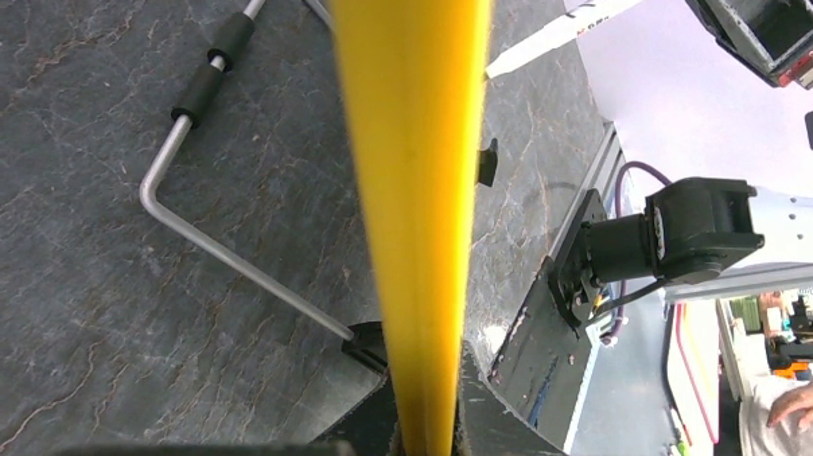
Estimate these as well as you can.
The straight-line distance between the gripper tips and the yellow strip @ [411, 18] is 0.12 meters.
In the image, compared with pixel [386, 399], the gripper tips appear higher.
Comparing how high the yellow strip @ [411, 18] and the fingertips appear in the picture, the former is higher.
